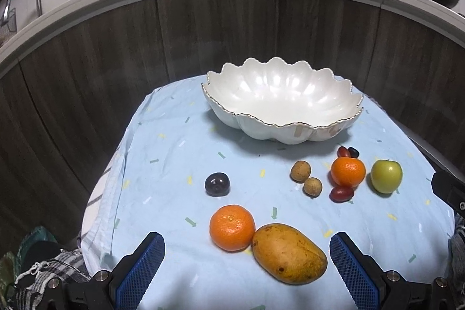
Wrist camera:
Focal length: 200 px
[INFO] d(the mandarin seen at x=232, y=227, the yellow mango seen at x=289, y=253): 5 cm.
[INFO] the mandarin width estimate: 4 cm.
